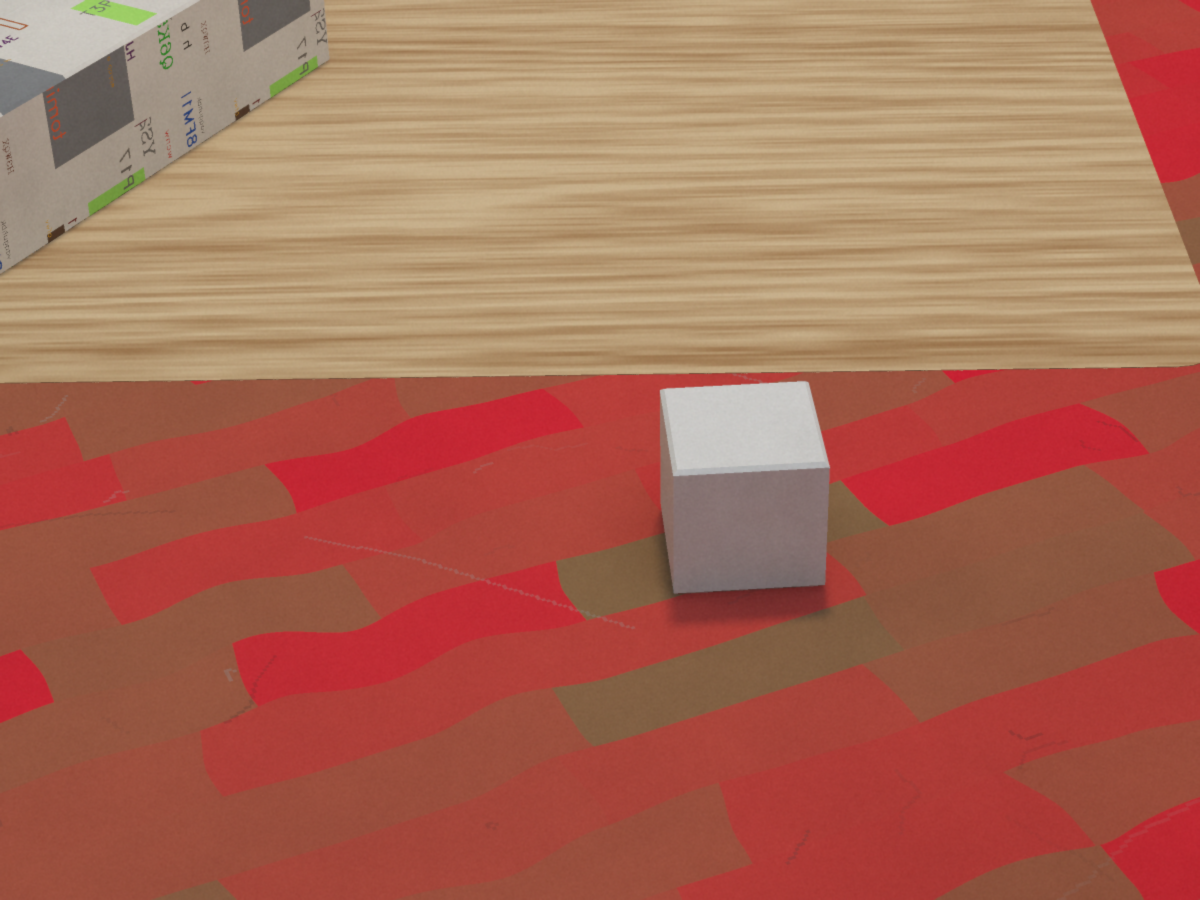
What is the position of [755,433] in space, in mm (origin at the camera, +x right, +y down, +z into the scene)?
(28, -3, 442)

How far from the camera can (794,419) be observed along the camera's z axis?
445 millimetres

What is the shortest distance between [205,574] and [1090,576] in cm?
16.6

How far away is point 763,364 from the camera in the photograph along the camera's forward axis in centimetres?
51.3

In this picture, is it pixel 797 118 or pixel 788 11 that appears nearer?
pixel 797 118

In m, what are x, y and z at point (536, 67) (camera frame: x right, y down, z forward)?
(-0.017, -0.100, 0.633)

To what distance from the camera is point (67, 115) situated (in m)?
0.554

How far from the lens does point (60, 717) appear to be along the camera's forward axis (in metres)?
0.424

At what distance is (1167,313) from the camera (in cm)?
52.6

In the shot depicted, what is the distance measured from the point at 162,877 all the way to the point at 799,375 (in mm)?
184

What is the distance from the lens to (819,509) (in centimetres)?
43.9

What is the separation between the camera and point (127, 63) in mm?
567

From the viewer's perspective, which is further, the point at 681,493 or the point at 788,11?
the point at 788,11

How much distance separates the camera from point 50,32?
1.867 feet

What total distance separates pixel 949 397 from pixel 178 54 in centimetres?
21.0

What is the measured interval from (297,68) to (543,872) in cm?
29.8

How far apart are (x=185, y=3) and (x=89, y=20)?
23mm

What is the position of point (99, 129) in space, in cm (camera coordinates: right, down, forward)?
(-11.7, -7.5, 56.5)

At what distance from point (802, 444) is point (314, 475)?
0.340 ft

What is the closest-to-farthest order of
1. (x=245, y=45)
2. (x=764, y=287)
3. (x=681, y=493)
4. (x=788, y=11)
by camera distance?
(x=681, y=493) → (x=764, y=287) → (x=245, y=45) → (x=788, y=11)

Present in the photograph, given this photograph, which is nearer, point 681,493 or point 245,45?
point 681,493

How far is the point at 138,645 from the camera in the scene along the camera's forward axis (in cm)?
44.0

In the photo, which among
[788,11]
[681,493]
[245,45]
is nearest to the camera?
[681,493]
